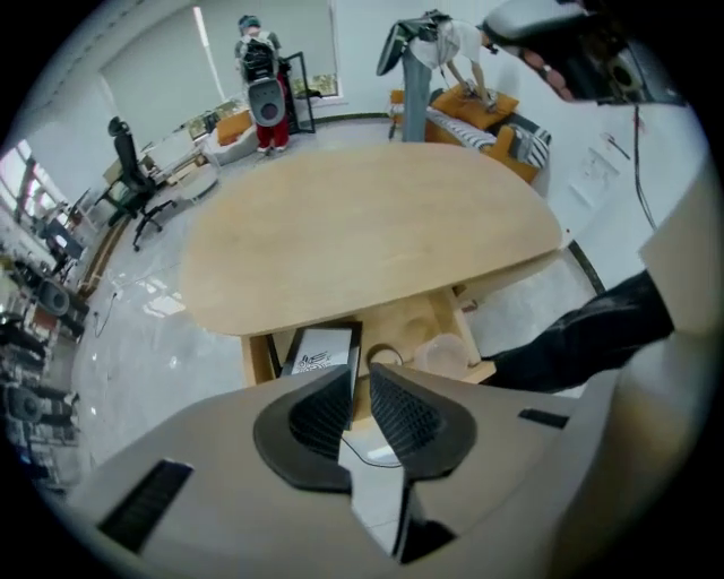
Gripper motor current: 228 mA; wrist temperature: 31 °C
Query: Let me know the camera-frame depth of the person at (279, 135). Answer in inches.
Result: 53.1 inches
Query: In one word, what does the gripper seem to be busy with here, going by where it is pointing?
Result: Organizing
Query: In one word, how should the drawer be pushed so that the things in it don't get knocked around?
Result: Gently
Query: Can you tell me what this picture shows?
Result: A gripper's dark jaws point at an open drawer under a light wooden table, with people and furniture around a bright room behind it.
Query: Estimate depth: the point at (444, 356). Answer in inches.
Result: 9.5 inches
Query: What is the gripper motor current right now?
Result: The gripper motor current is 228 mA.
